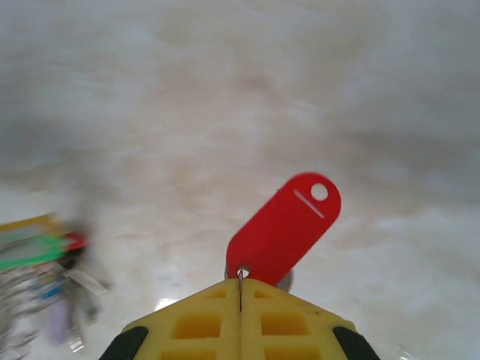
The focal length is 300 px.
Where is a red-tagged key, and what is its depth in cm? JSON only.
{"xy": [285, 223], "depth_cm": 10.6}
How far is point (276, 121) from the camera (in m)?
0.190
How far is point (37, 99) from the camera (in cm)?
26.8
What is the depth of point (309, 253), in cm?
18.1
